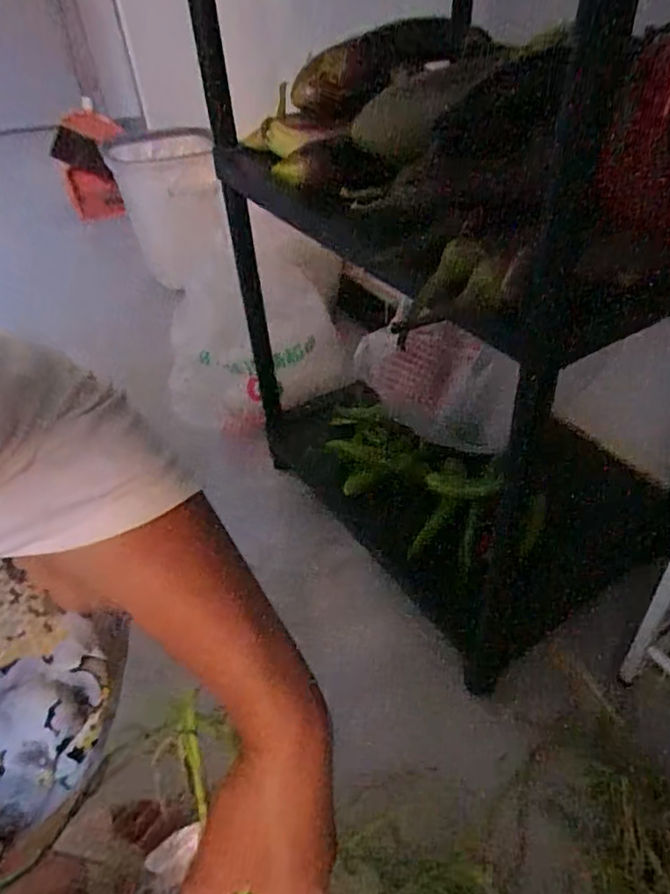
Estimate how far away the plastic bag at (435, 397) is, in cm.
76.2
